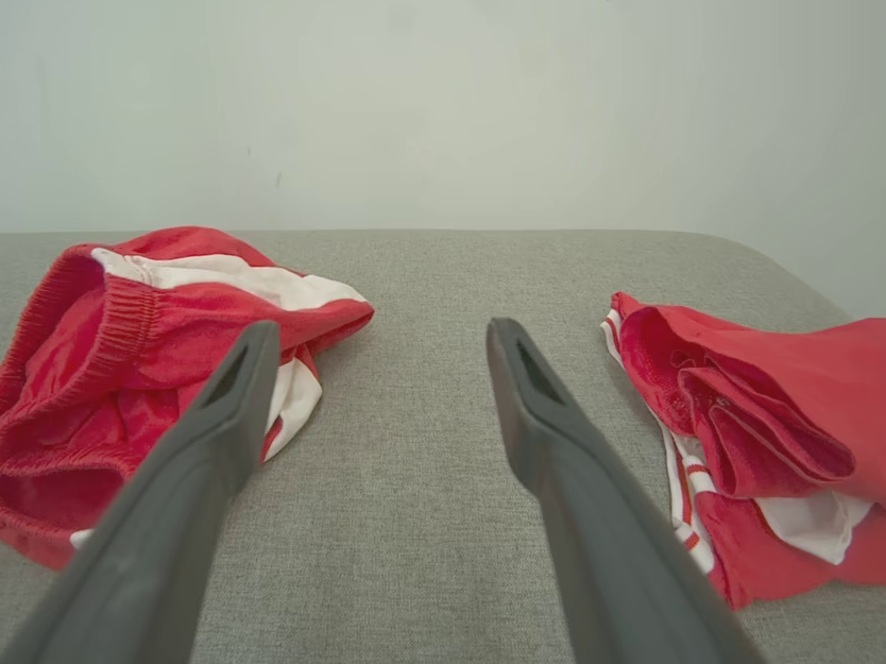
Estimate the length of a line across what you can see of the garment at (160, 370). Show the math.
Actual size: about 17.2 cm
Edge pixels: (41, 562), (241, 241)
Apparent size = sqrt((241 - 41)^2 + (562 - 241)^2) = 378 px
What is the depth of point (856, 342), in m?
0.265
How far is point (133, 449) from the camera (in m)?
0.203
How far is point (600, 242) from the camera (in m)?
0.471
